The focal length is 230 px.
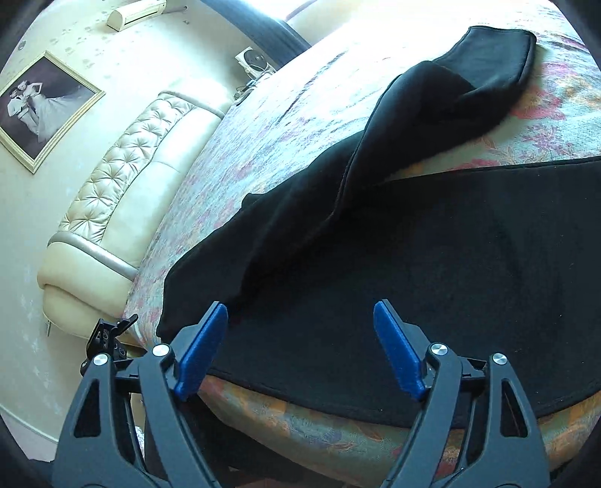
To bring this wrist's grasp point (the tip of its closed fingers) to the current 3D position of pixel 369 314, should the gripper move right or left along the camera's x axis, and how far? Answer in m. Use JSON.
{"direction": "right", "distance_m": 0.043}

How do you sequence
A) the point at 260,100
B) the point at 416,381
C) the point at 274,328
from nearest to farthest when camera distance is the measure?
the point at 416,381 → the point at 274,328 → the point at 260,100

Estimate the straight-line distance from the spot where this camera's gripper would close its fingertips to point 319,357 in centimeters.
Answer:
5.2

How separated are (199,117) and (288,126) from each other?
1.392 metres

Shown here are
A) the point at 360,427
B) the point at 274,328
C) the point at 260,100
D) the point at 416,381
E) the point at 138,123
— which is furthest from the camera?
the point at 138,123

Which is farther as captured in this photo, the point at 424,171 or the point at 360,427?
the point at 424,171

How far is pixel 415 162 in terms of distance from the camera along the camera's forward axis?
0.580ft

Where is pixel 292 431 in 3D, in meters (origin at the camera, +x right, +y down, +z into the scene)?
(-0.008, 0.143, 0.134)

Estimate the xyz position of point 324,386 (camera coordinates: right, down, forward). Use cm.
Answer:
(1.5, 9.8, 13.8)

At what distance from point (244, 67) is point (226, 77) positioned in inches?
10.16

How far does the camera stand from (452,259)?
12.1cm

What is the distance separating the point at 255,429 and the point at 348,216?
8.34 inches

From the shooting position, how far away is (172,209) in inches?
39.38

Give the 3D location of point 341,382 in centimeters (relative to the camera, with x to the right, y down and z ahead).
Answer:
(2.5, 9.1, 13.2)

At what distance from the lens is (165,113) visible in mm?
1270

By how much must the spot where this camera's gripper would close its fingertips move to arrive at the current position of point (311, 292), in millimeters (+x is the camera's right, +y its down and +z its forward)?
(7, 4, 61)

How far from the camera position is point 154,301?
1.801 ft

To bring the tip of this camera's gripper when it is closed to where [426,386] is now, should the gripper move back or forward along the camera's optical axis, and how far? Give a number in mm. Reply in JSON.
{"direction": "back", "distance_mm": 72}

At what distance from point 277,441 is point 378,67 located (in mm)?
527

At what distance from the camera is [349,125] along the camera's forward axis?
26.8 centimetres

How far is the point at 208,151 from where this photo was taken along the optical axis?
42.04 inches

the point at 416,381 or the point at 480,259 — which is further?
the point at 480,259

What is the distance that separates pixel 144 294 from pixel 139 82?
201.2cm

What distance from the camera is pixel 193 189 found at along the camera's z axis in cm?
82.5

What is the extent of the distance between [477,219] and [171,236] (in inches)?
32.24

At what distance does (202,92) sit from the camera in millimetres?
1445
